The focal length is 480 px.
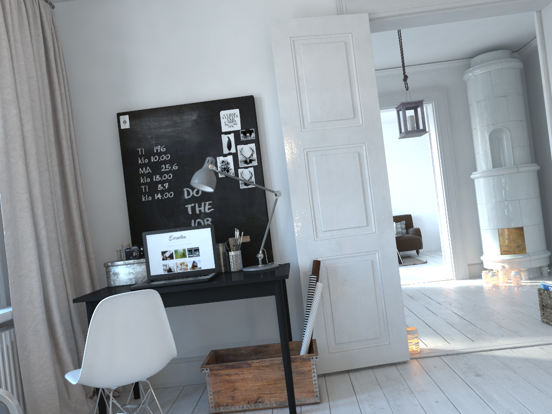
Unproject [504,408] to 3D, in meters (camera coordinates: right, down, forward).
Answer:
(1.12, 0.94, 2.34)

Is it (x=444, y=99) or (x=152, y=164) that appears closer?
(x=152, y=164)

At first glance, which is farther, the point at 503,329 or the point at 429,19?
the point at 503,329

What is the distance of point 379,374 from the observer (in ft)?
9.94

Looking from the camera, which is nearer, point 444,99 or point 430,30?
point 430,30

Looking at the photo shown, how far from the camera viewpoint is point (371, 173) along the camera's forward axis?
317 centimetres

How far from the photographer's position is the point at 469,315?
424cm

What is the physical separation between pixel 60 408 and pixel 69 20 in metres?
2.55

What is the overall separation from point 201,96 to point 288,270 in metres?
1.42

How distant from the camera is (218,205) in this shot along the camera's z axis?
128 inches

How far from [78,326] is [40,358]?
1.11 feet

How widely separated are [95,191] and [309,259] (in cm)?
157

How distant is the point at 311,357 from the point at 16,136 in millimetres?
1991

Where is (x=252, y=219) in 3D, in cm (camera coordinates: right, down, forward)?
(-16, 3, 323)

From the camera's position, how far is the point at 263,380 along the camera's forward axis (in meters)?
2.68

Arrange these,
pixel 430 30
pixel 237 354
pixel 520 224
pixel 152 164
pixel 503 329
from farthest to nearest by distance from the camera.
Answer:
pixel 520 224 → pixel 430 30 → pixel 503 329 → pixel 152 164 → pixel 237 354

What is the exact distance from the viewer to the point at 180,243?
2.93 metres

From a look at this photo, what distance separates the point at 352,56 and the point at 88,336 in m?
2.35

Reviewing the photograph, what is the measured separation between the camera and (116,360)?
2.02 metres

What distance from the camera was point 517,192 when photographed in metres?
5.56

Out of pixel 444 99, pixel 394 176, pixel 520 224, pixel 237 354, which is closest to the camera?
pixel 237 354

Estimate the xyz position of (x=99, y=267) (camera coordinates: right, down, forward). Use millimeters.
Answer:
(-1233, 358, 3338)

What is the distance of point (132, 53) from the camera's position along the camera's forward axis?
3.33 meters
